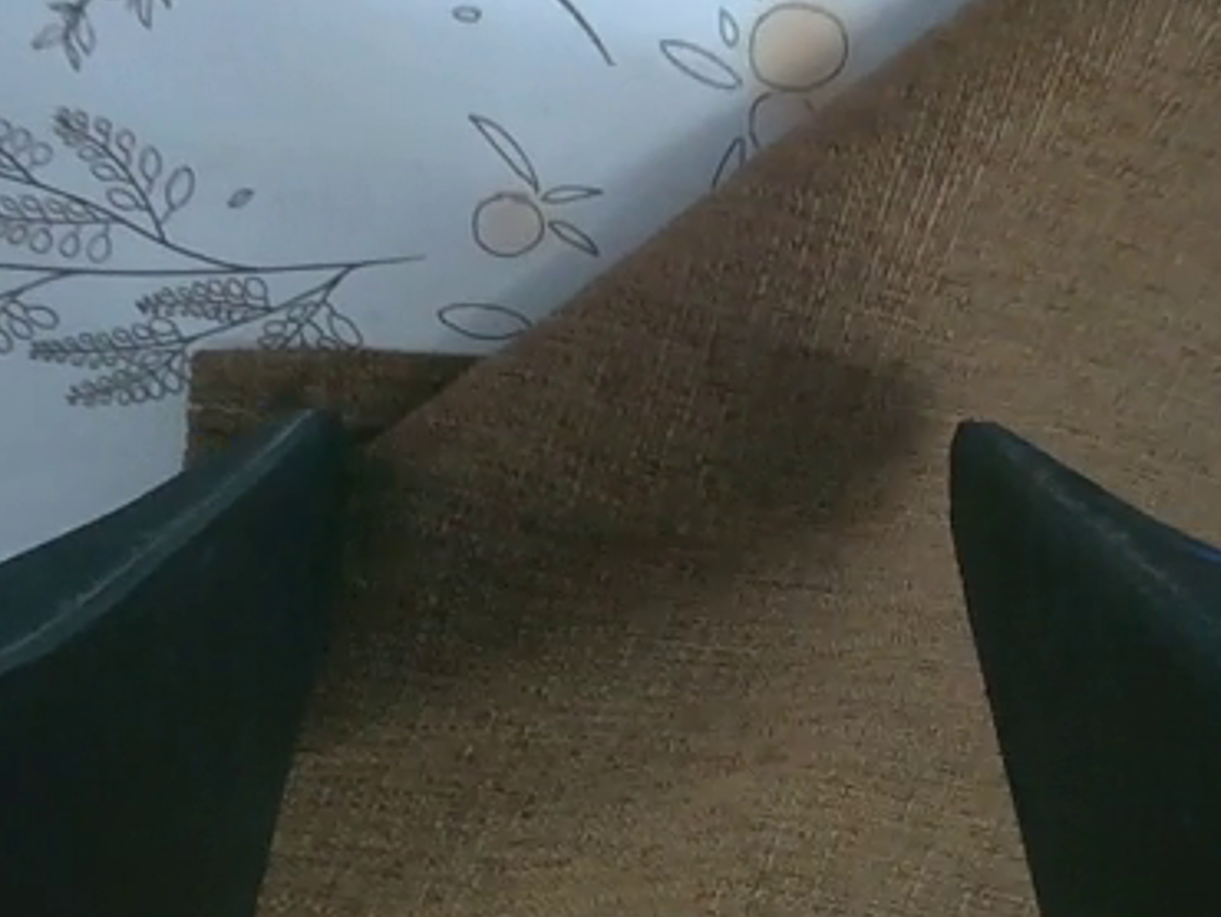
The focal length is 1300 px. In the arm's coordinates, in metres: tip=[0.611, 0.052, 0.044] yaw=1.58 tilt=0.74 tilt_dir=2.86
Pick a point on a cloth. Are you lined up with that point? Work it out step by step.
Cloth: at (1219, 212)
Spot straight below the gripper: (642, 445)
Gap right in the picture: about 0.076 m
Gap up in the picture: about 0.024 m
Picture right, in the arm's axes = (cos(yaw), sin(yaw)) = (cos(1.58), sin(1.58)) = (-0.009, 1.000)
Picture up, in the arm's axes = (-sin(yaw), cos(yaw)) = (-1.000, -0.009)
Move = gap right * picture right + gap up * picture up = 0.076 * (-0.009, 1.000) + 0.024 * (-1.000, -0.009) = (-0.025, 0.076) m
Goal = tip + move = (0.611, 0.052) + (-0.025, 0.076) = (0.586, 0.128) m
Distance to move = sqrt((-0.025)^2 + 0.076^2) = 0.080 m
Lined up (within 0.02 m)? 0.080 >= 0.02, so no
